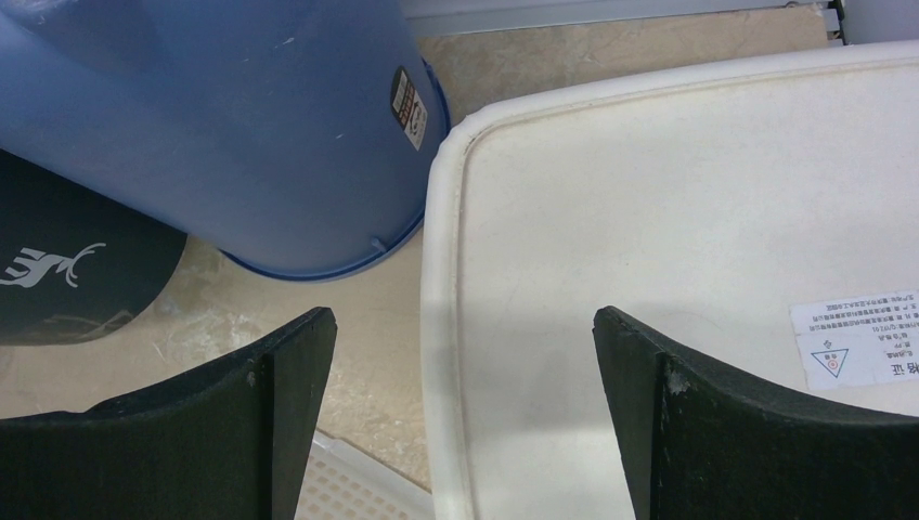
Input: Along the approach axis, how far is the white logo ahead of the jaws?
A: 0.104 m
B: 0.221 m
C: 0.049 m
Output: A
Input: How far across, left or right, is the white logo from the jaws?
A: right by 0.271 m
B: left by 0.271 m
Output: B
